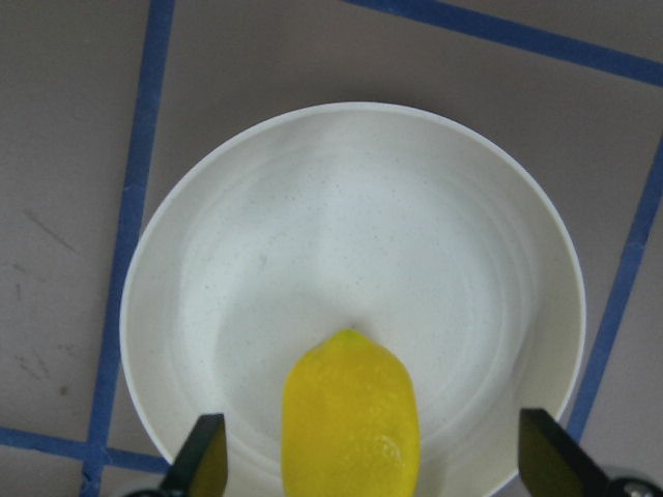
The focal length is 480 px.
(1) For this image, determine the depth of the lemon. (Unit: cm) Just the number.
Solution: 18.0
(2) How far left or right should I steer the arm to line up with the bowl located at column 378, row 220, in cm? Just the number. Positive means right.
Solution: 0.8
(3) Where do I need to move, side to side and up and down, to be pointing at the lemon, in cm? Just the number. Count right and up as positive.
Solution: (-0.5, -1.0)
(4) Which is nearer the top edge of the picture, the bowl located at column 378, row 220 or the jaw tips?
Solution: the bowl located at column 378, row 220
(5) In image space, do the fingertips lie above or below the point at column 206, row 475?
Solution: above
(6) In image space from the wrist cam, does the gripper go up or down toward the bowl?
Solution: up
